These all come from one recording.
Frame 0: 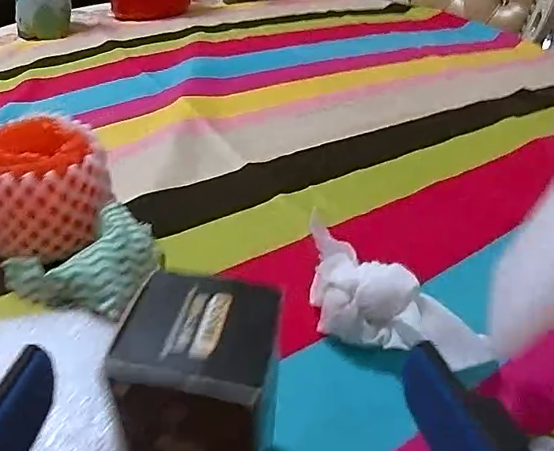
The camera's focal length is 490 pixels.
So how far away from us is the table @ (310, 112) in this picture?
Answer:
Around 43.1 centimetres.
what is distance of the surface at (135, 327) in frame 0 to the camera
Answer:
Maybe 11.4 centimetres.
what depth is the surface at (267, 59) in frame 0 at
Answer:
Its depth is about 55.0 centimetres.
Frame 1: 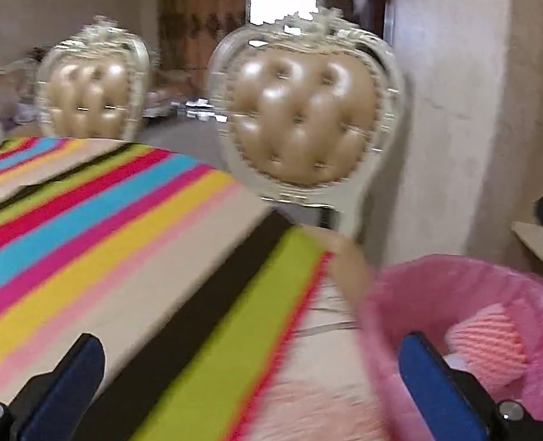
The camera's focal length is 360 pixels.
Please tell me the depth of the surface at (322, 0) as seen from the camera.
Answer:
The depth is 426.3 centimetres.
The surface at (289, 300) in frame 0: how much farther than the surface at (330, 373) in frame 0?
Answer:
That's about 3.7 centimetres.
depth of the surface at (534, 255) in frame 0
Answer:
Roughly 13.1 centimetres.
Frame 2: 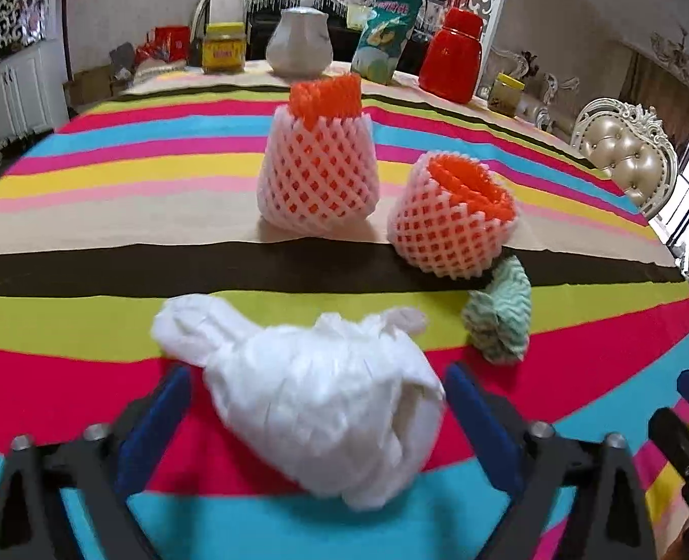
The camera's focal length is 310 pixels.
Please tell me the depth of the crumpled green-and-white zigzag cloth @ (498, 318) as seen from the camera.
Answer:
15.1 centimetres or so.
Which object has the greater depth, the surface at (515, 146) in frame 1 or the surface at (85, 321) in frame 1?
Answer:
The surface at (515, 146) in frame 1.
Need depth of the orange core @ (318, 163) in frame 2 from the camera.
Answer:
Somewhere near 16.8 centimetres.
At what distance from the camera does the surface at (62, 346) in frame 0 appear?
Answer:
14.8 centimetres, roughly.
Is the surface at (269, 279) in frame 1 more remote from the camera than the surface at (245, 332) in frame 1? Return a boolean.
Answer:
True
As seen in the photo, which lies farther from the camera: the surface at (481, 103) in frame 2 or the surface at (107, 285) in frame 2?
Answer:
The surface at (481, 103) in frame 2 lies farther out.
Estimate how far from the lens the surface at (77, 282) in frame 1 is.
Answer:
Approximately 28.5 centimetres.
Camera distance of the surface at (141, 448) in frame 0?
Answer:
About 11.8 centimetres.
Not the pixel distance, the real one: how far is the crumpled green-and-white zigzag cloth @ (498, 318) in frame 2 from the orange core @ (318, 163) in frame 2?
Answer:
Best guess: 13.0 centimetres.
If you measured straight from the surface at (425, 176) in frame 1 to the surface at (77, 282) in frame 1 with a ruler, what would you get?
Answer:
About 67.9 centimetres.
